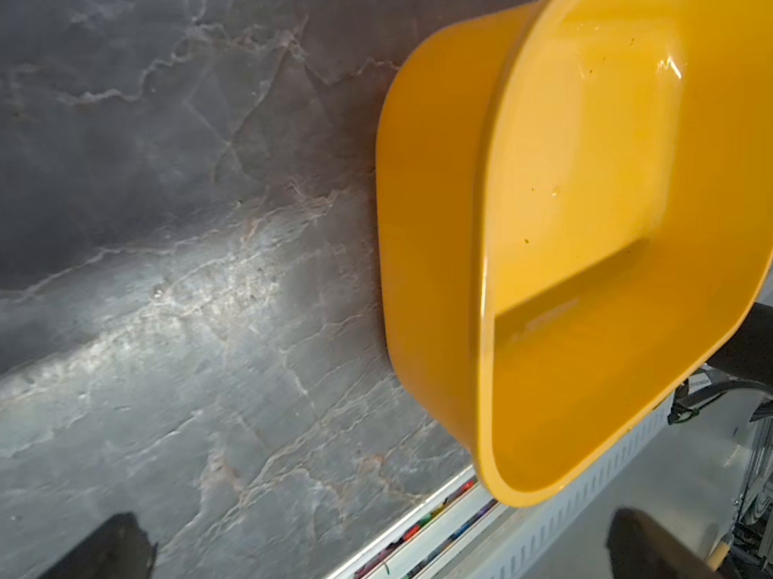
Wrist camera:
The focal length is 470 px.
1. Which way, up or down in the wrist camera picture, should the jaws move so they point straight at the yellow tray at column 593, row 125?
Up from the camera's view.
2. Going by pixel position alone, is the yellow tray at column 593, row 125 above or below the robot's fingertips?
In the frame, the yellow tray at column 593, row 125 is above the robot's fingertips.
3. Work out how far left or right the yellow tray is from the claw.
Around 11.4 cm right.
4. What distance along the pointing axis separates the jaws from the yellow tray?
Looks like 18.2 cm.
